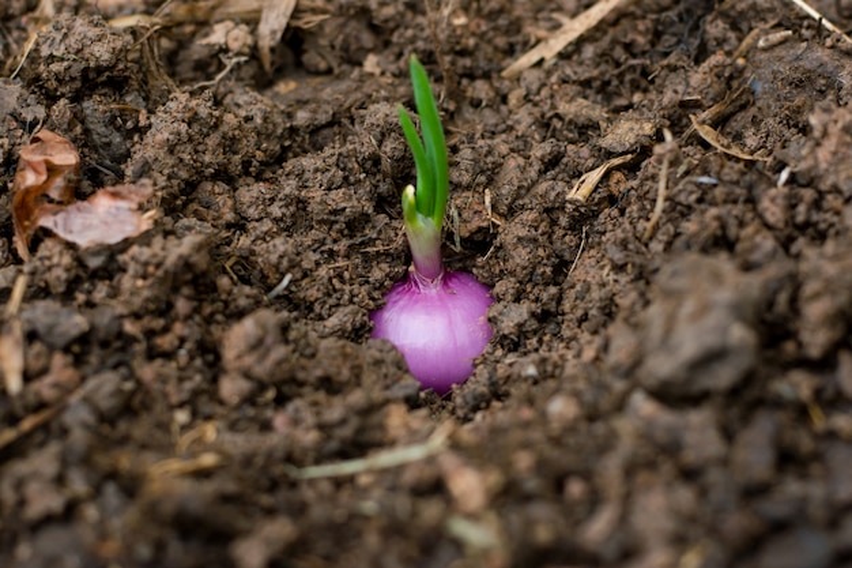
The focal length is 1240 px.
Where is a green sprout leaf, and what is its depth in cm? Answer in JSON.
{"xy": [426, 147], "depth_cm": 31.8}
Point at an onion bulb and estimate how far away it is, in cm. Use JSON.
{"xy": [428, 288], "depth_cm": 34.7}
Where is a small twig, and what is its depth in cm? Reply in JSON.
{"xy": [379, 458], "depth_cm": 27.7}
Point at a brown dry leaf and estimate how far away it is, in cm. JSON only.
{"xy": [41, 183], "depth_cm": 32.3}
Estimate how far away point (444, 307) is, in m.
0.340
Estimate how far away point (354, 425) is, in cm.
28.6
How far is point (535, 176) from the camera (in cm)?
35.7
